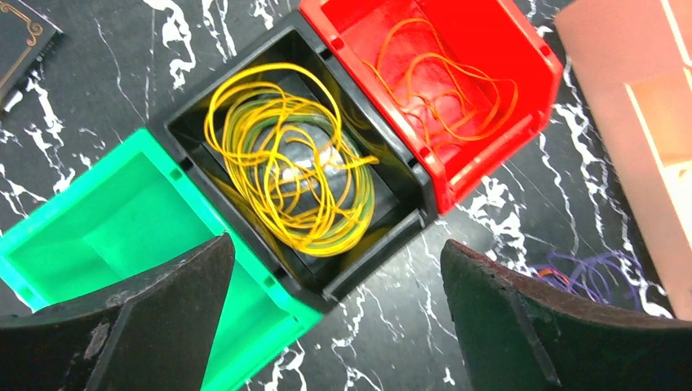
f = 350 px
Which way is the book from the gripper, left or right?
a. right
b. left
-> b
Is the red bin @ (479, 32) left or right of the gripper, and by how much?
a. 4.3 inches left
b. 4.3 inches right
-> b
